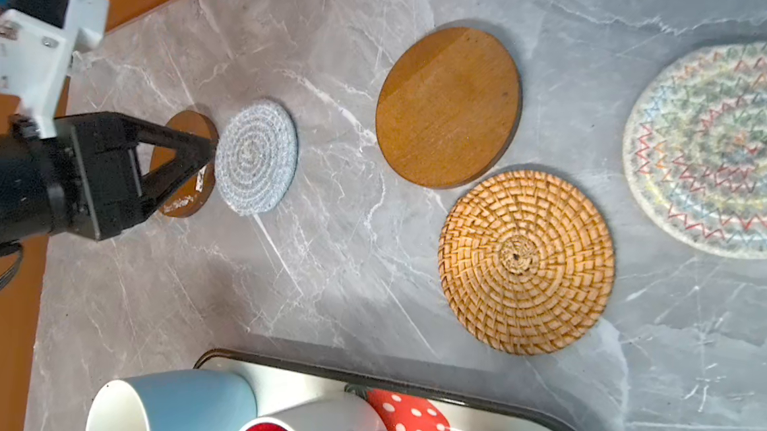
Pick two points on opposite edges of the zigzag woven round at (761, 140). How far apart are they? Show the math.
True size ≈ 10.3 cm
Edge pixels: (761, 41), (761, 258)
Size in the image = 258 − 41 = 217 px
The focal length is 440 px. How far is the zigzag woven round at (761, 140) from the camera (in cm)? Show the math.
Distance from the camera = focal length × true size / size in the image = 440 × 10.3 / 217 = 20.9 cm
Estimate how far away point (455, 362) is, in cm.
29.7
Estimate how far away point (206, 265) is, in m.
0.448
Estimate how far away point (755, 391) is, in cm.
21.5
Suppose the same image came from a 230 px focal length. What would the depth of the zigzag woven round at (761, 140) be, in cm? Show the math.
Distance from the camera = focal length × true size / size in the image = 230 × 10.3 / 217 = 10.9 cm
